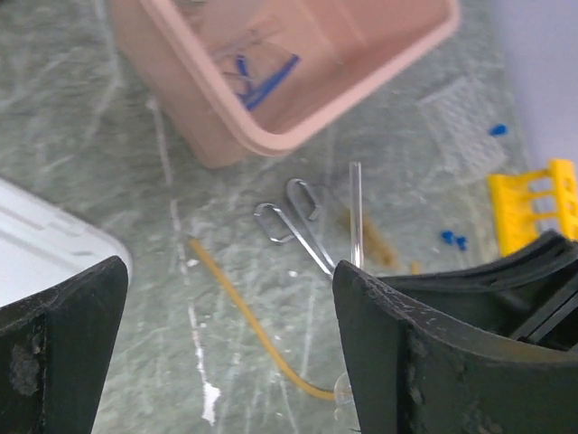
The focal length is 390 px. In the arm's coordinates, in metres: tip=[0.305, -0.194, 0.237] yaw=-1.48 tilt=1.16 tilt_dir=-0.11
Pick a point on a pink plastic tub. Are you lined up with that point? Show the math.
Pink plastic tub: pixel (353, 41)
Where the gripper would land if lowered vertically: (131, 288)
Error right in the image ≈ 0.228 m
Error up in the image ≈ 0.297 m
Image right, in the arm's axes = (cos(yaw), sin(yaw)) = (cos(-1.48), sin(-1.48)) = (0.091, -0.996)
Image up, in the arm's axes = (-sin(yaw), cos(yaw)) = (0.996, 0.091)
Move = error right × image right + error up × image up = 0.228 × (0.091, -0.996) + 0.297 × (0.996, 0.091) = (0.317, -0.200) m
New position = tip + move = (0.305, -0.194) + (0.317, -0.200) = (0.622, -0.394) m
Length of the move = √(0.317² + (-0.200)²) = 0.375 m
Lined up (within 0.02 m)? 0.375 ≥ 0.02, so no
